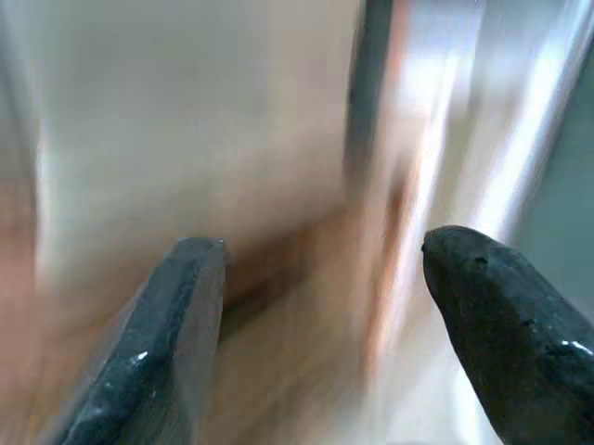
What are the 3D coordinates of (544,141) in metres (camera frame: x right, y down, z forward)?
(0.558, -0.171, 0.830)

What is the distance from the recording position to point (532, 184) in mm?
850

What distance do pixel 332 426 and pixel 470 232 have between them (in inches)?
33.20

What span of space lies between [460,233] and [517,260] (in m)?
0.016

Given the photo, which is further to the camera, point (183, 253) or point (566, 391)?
point (183, 253)

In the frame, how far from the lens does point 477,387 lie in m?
0.077

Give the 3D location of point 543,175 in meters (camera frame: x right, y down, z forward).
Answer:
(0.566, -0.096, 0.844)

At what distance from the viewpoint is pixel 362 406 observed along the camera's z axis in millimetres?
853

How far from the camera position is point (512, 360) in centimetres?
6.4

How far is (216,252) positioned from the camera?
0.285 feet

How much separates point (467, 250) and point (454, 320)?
0.055ft

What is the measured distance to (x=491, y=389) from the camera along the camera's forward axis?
0.234ft

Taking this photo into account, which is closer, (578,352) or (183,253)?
(578,352)

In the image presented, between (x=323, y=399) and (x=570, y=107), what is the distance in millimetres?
858

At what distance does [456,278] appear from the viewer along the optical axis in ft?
0.266

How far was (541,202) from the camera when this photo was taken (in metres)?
0.843

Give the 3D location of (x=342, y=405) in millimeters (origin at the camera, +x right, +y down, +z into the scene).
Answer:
(104, 419, 823)

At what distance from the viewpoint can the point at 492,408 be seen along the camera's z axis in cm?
7.2

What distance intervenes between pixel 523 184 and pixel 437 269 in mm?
905
